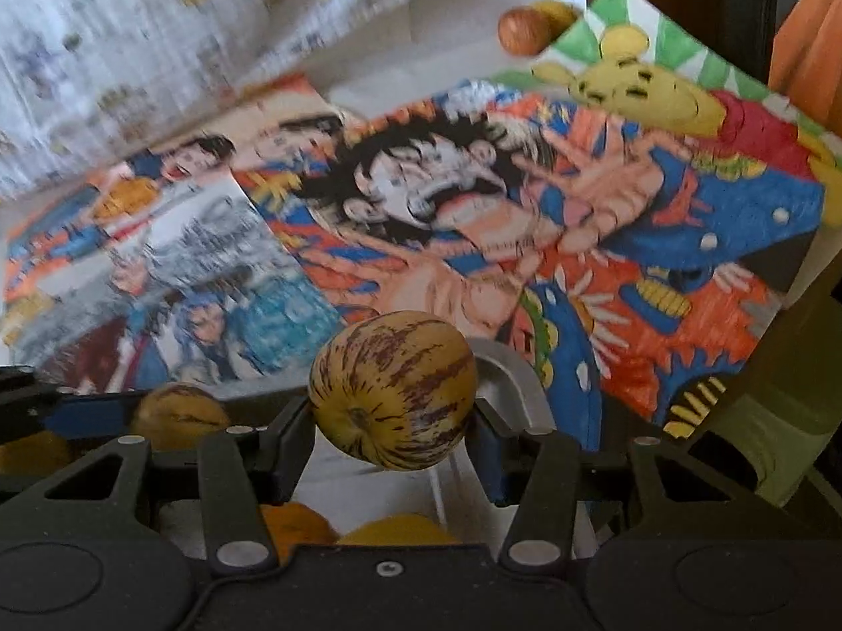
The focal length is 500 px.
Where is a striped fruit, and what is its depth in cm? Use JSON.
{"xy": [393, 385], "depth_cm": 11.4}
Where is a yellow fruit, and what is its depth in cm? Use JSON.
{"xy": [408, 530], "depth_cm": 14.4}
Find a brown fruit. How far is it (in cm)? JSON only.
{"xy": [526, 31], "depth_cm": 49.8}
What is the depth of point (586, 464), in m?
0.086
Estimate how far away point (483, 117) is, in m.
0.422
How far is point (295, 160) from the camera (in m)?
0.416
